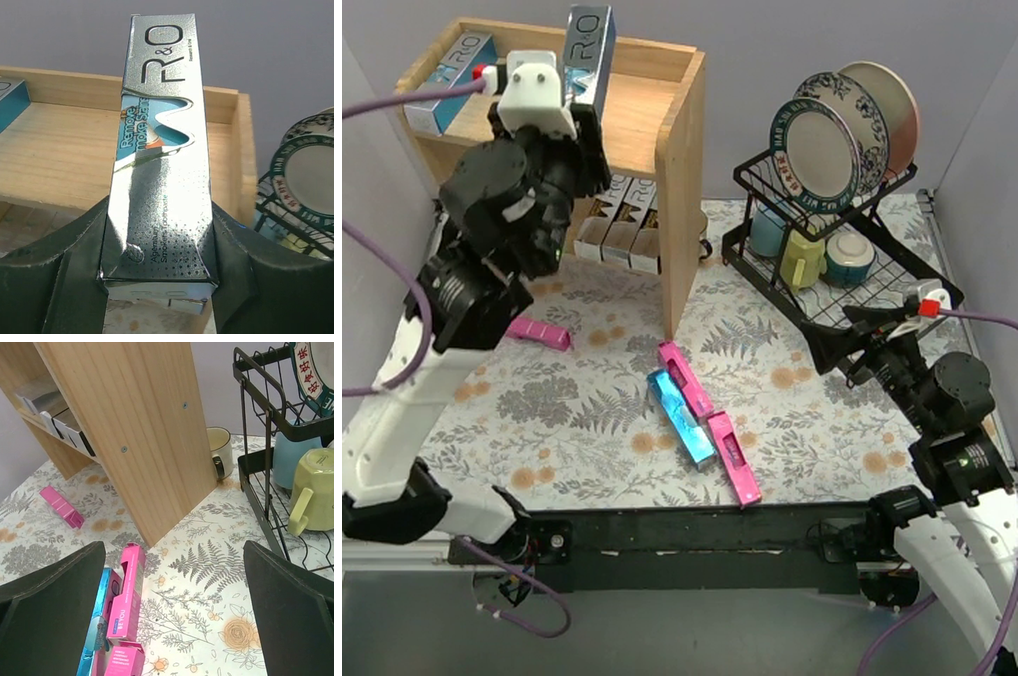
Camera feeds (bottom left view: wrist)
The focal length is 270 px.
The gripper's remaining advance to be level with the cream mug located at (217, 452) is 0.36 m.
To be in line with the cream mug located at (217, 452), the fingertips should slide 0.08 m to the right.
